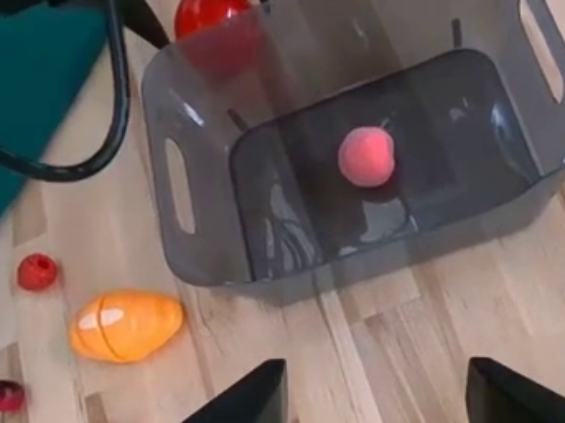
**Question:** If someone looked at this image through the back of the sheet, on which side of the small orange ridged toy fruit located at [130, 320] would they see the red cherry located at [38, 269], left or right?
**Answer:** right

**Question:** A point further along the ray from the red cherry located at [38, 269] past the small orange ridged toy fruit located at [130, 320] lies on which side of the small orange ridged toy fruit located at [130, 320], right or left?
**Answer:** right

